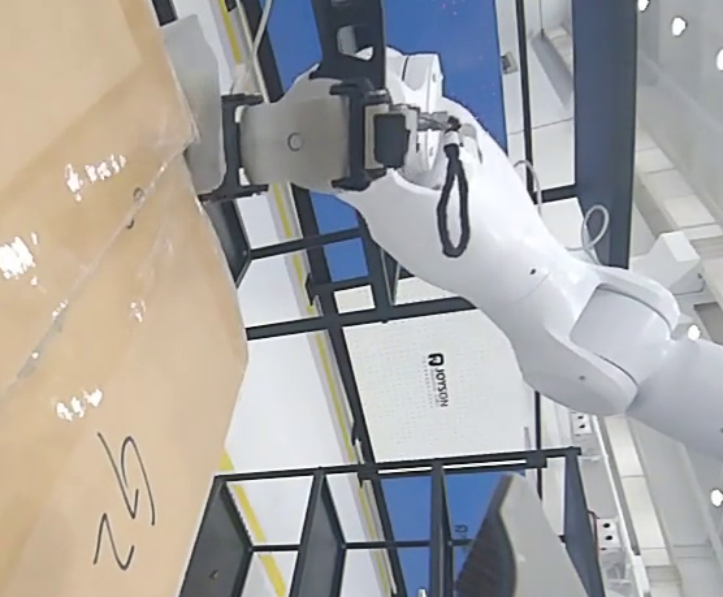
Is the separation between point (x=47, y=94) and the camera under 34 cm? (yes/no)
yes
Is the separation between point (x=338, y=319) and the camera under 70 cm? (yes/no)
no
Is the separation between point (x=473, y=55) and the camera under 600 cm? (yes/no)
yes
Is the separation between point (x=502, y=366) and the camera under 780 cm? (yes/no)
yes
Is the separation between point (x=496, y=87) and the camera under 700 cm? (yes/no)
yes
